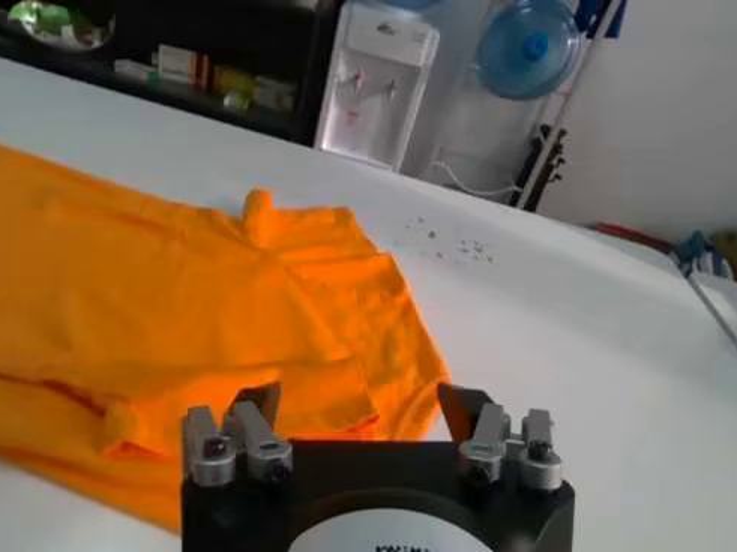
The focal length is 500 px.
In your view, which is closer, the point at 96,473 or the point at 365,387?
the point at 96,473

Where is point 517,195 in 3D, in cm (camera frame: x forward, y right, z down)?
(178.4, 52.0, -28.2)

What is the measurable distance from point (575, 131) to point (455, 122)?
1.445 feet

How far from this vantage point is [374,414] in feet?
1.105

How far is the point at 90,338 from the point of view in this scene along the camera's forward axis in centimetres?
32.9

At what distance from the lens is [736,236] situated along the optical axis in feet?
6.371

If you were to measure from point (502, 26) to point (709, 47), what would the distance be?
0.771 metres

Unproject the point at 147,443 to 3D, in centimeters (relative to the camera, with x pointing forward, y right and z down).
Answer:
(27.2, -12.5, 9.5)

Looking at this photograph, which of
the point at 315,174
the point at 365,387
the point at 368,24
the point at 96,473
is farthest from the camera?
the point at 368,24

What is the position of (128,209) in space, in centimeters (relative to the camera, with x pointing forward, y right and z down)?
(46.5, -23.2, -6.4)

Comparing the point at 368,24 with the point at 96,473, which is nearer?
the point at 96,473

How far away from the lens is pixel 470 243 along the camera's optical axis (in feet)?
1.948

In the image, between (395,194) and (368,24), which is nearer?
(395,194)

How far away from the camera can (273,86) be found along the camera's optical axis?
1.801 m

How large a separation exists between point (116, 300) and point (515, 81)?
1351 millimetres

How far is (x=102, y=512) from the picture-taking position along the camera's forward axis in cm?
24.3

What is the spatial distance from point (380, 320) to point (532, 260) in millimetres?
258

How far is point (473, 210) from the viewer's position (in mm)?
675

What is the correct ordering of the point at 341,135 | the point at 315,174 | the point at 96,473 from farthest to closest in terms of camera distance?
the point at 341,135, the point at 315,174, the point at 96,473

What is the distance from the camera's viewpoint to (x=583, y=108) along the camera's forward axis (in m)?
1.836

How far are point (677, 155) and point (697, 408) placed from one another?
5.771 ft

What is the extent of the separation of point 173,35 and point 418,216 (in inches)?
65.64

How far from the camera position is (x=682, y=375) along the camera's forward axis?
1.592ft
